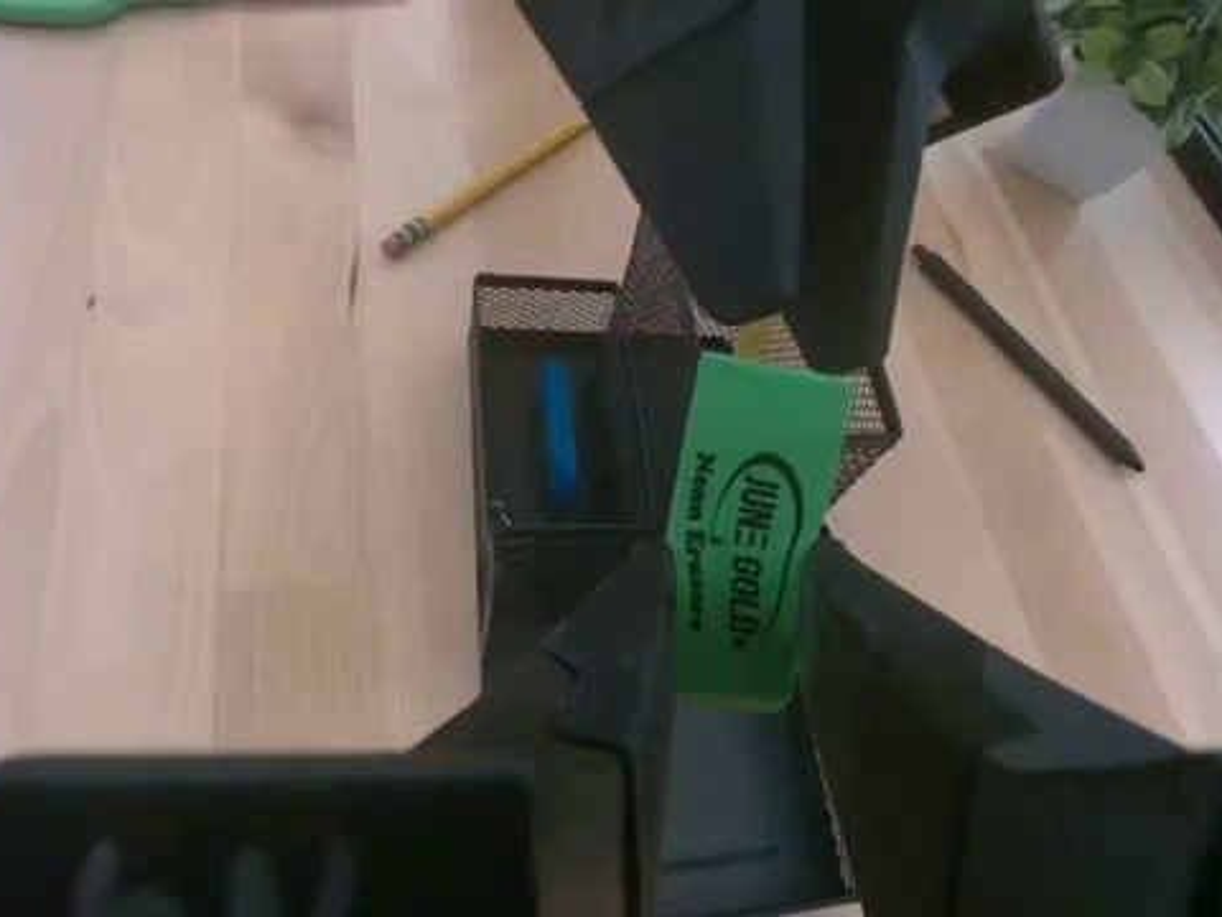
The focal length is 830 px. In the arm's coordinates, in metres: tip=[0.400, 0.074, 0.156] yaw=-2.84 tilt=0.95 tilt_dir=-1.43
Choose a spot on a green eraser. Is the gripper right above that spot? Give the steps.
Green eraser: at (739, 526)
Spot straight below the gripper: (731, 596)
Gap right in the image ≈ -0.003 m
Gap up in the image ≈ 0.003 m
Image right, in the arm's axes = (cos(yaw), sin(yaw)) = (cos(-2.84), sin(-2.84)) = (-0.955, -0.297)
Image up, in the arm's axes = (-sin(yaw), cos(yaw)) = (0.297, -0.955)
Move = gap right · image right + gap up · image up = -0.003 · (-0.955, -0.297) + 0.003 · (0.297, -0.955) = (0.004, -0.002) m
New position = tip + move = (0.400, 0.074) + (0.004, -0.002) = (0.404, 0.072) m
Distance to move = √(0.004² + (-0.002)²) = 0.004 m
Lined up (within 0.02 m)? 0.004 < 0.02, so yes
